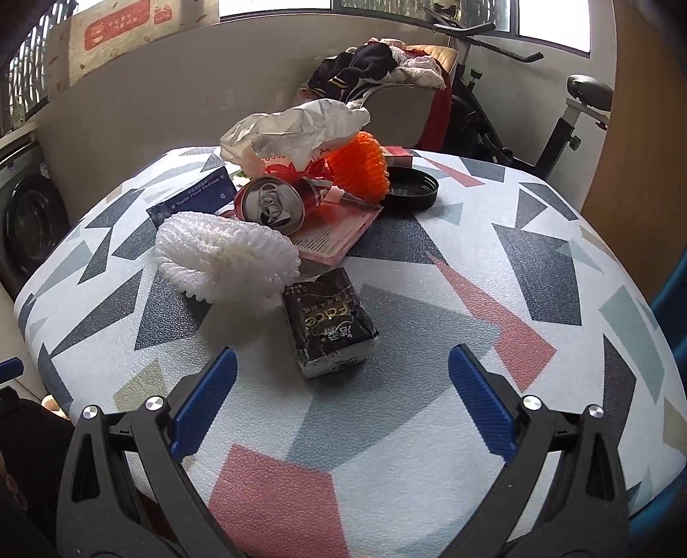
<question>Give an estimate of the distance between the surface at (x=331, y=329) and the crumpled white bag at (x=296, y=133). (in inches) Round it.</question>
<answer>4 inches</answer>
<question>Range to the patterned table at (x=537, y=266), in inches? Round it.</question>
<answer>8 inches</answer>
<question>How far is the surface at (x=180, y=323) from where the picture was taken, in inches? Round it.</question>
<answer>7 inches</answer>
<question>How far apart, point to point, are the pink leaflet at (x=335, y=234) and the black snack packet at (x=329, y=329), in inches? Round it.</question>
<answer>4 inches</answer>
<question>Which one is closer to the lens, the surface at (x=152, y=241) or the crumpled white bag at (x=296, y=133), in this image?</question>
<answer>the crumpled white bag at (x=296, y=133)</answer>
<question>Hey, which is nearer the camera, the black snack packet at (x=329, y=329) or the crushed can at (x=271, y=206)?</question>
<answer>the black snack packet</answer>
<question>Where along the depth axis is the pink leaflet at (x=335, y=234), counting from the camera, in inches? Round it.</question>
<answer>9 inches</answer>
